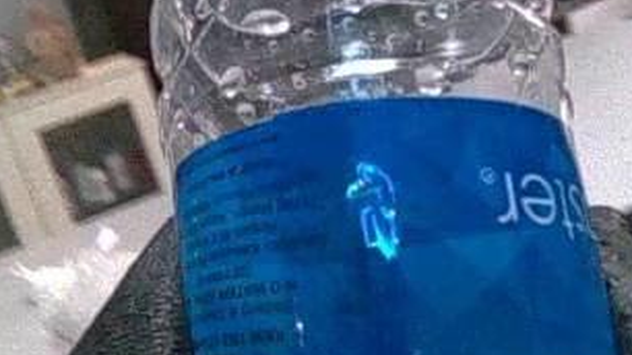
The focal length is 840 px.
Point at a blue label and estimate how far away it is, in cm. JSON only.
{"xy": [389, 259], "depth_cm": 6.6}
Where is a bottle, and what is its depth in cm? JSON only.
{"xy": [362, 213], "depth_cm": 6.7}
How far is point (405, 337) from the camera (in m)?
0.065
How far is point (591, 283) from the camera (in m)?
0.073
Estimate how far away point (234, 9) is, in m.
0.082
